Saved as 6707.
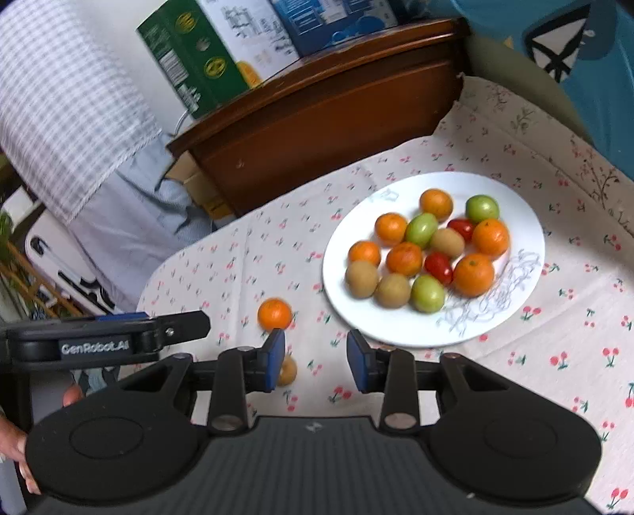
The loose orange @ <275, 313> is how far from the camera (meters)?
~0.259m
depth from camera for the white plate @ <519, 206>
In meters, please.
~0.218m
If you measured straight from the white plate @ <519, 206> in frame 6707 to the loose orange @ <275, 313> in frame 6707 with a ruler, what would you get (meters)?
~0.246m
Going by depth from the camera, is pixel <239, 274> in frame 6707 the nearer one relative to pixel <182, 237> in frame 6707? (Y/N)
Y
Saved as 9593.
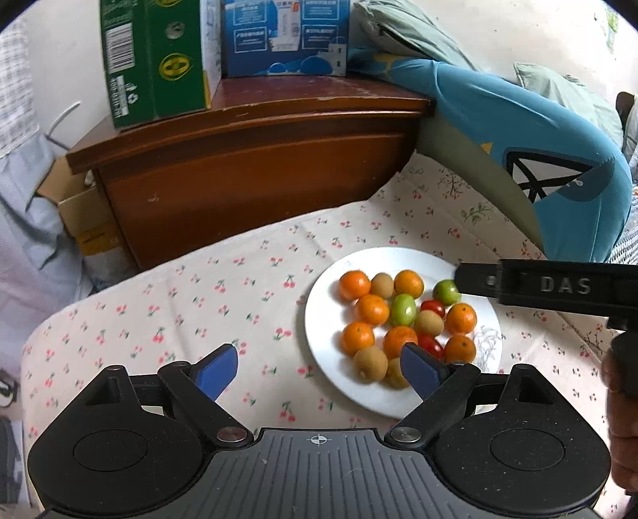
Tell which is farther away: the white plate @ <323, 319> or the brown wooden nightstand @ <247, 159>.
The brown wooden nightstand
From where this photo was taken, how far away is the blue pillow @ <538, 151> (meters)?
~0.235m
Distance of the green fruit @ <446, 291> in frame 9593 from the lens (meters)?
~0.290m
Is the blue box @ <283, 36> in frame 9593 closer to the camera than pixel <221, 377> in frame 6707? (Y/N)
N
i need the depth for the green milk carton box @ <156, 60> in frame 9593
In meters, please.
~0.210m
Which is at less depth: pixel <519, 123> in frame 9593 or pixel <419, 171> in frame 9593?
Pixel <519, 123> in frame 9593
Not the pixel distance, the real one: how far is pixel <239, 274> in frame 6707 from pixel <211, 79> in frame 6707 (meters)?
~0.280m
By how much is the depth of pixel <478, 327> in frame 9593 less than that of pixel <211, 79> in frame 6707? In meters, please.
0.059m
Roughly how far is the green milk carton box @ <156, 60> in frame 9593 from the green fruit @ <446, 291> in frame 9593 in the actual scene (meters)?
~0.389m
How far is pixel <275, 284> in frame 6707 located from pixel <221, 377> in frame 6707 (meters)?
~0.242m
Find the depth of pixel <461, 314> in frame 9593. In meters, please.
~0.267m
